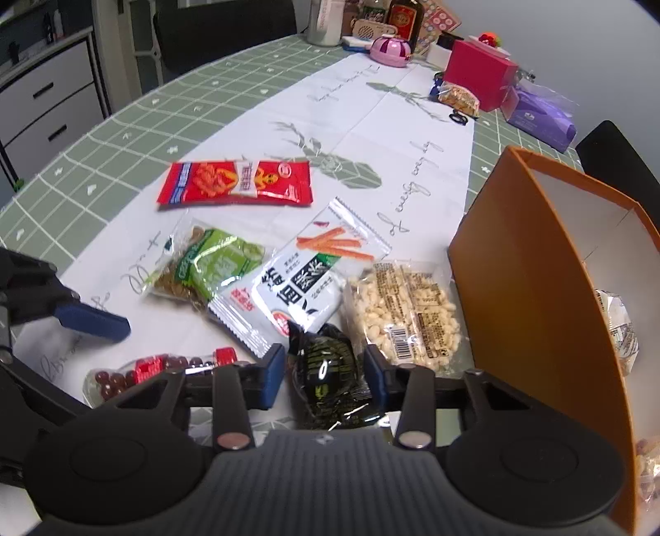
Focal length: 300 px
Checking: how far is the puffed-rice cake packet near x=406, y=309 from my camera right now? Give it in centimeters.
The depth is 19.1 centimeters.

How far into the scene is the dark green packet near x=326, y=367, counting from the camera? Give it in centimeters.
Approximately 14.1 centimeters.

Depth of the orange box near x=532, y=280 from the viewer? Give it in centimeters.
Around 14.9 centimeters.

how far away is point x=231, y=359 from the camera in this shot
Give it in centimeters.
About 16.3 centimeters.

How far would I have to move to get from the orange box near x=532, y=280 to point x=76, y=151 in a straight line? Give it in centimeters.
The distance is about 51.8 centimeters.

From this vantage point, how far off is point x=507, y=371? Give it in centimeters.
Depth: 16.5 centimeters.

Give me the depth of point x=412, y=186. Give it in centimeters.
Looks like 30.6 centimeters.

